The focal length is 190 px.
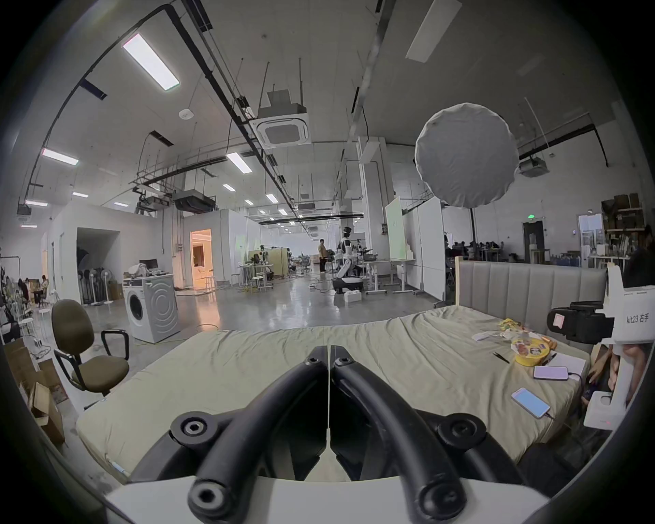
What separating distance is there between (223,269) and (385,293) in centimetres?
568.3

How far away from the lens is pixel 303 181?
8.089m

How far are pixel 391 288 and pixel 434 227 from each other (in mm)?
2006

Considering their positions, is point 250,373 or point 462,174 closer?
point 250,373

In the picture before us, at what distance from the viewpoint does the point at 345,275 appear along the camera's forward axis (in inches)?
183.04

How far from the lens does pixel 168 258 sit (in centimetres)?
563.3

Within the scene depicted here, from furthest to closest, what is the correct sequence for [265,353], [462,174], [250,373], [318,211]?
[318,211] → [462,174] → [265,353] → [250,373]

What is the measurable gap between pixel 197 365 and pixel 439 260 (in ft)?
10.908

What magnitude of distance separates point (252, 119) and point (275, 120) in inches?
15.73

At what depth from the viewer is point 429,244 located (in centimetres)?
321.8

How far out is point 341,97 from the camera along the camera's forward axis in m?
3.966

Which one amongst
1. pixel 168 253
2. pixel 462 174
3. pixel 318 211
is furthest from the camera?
pixel 318 211

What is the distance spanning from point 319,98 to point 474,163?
4937mm

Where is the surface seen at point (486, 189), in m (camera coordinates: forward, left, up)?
(1.095, -1.219, 0.567)

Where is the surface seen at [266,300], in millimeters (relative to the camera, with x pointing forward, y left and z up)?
(4401, 1458, -887)

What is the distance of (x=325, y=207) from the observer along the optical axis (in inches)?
320.86

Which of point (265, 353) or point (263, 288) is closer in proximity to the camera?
point (265, 353)

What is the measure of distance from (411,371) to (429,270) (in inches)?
121.53

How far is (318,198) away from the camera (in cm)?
815.6

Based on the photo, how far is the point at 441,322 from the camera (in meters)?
1.044

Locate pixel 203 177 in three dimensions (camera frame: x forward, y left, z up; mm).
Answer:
(6066, 4819, 3325)

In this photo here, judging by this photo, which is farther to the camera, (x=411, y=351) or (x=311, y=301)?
(x=311, y=301)

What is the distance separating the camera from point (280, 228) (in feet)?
24.953
